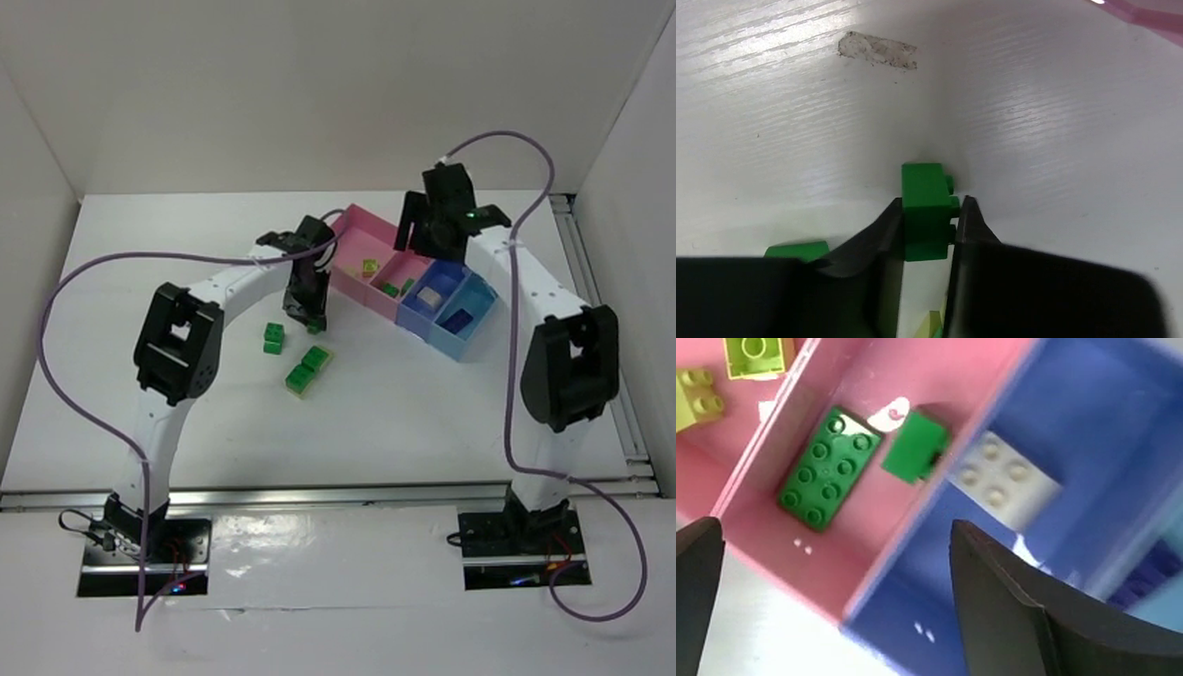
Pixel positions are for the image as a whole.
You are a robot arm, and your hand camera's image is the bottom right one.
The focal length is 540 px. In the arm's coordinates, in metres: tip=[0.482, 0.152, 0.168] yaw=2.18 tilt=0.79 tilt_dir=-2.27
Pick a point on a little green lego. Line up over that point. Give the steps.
Little green lego: pixel (917, 442)
Spot straight below the gripper: (905, 477)
Error right in the image: about 0.006 m
Error up in the image: about 0.017 m
Image right, in the arm's axes = (cos(yaw), sin(yaw)) = (cos(2.18), sin(2.18)) = (-0.572, 0.820)
Image up, in the arm's axes = (-sin(yaw), cos(yaw)) = (-0.820, -0.572)
Move = error right * image right + error up * image up = 0.006 * (-0.572, 0.820) + 0.017 * (-0.820, -0.572) = (-0.017, -0.005) m
Goal = tip + move = (0.482, 0.152) + (-0.017, -0.005) = (0.465, 0.147) m
Distance to move = sqrt((-0.017)^2 + (-0.005)^2) = 0.018 m
Lined up before moving (within 0.02 m)? 0.018 < 0.02, so yes
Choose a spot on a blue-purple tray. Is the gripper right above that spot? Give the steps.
Blue-purple tray: pixel (1103, 425)
Spot straight below the gripper: (905, 477)
Error right in the image: about 0.093 m
Error up in the image: about 0.025 m
Image right, in the arm's axes = (cos(yaw), sin(yaw)) = (cos(2.18), sin(2.18)) = (-0.572, 0.820)
Image up, in the arm's axes = (-sin(yaw), cos(yaw)) = (-0.820, -0.572)
Move = error right * image right + error up * image up = 0.093 * (-0.572, 0.820) + 0.025 * (-0.820, -0.572) = (-0.074, 0.062) m
Goal = tip + move = (0.482, 0.152) + (-0.074, 0.062) = (0.408, 0.214) m
Distance to move = sqrt((-0.074)^2 + 0.062^2) = 0.097 m
Lined up (within 0.02 m)? 0.097 >= 0.02, so no
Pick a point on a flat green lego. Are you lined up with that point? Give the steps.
Flat green lego: pixel (830, 467)
Spot straight below the gripper: (905, 477)
Error right in the image: about -0.044 m
Error up in the image: about 0.001 m
Image right, in the arm's axes = (cos(yaw), sin(yaw)) = (cos(2.18), sin(2.18)) = (-0.572, 0.820)
Image up, in the arm's axes = (-sin(yaw), cos(yaw)) = (-0.820, -0.572)
Move = error right * image right + error up * image up = -0.044 * (-0.572, 0.820) + 0.001 * (-0.820, -0.572) = (0.024, -0.037) m
Goal = tip + move = (0.482, 0.152) + (0.024, -0.037) = (0.506, 0.115) m
Distance to move = sqrt(0.024^2 + (-0.037)^2) = 0.044 m
Lined up (within 0.02 m)? 0.044 >= 0.02, so no
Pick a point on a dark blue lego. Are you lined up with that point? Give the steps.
Dark blue lego: pixel (1146, 577)
Spot straight below the gripper: (905, 477)
Error right in the image: about 0.116 m
Error up in the image: about -0.049 m
Image right, in the arm's axes = (cos(yaw), sin(yaw)) = (cos(2.18), sin(2.18)) = (-0.572, 0.820)
Image up, in the arm's axes = (-sin(yaw), cos(yaw)) = (-0.820, -0.572)
Move = error right * image right + error up * image up = 0.116 * (-0.572, 0.820) + (-0.049) * (-0.820, -0.572) = (-0.026, 0.123) m
Goal = tip + move = (0.482, 0.152) + (-0.026, 0.123) = (0.456, 0.275) m
Distance to move = sqrt((-0.026)^2 + 0.123^2) = 0.126 m
Lined up (within 0.02 m)? 0.126 >= 0.02, so no
